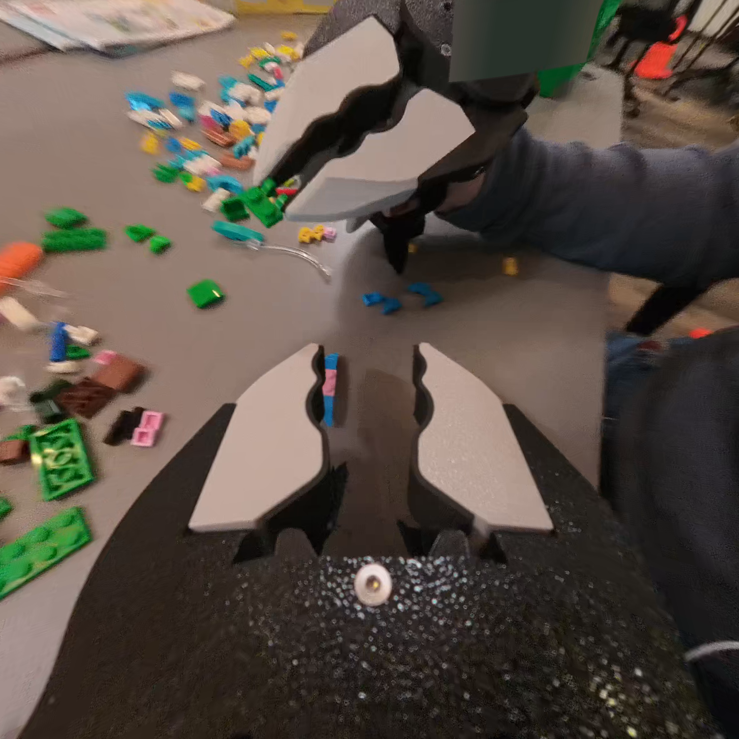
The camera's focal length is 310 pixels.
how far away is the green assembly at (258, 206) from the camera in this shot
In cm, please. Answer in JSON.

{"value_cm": 11.9}

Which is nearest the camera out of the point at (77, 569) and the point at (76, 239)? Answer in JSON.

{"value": "point at (77, 569)"}

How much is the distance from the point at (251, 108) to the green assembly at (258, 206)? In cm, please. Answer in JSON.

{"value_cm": 28.3}

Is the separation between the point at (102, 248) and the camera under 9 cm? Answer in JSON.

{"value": false}

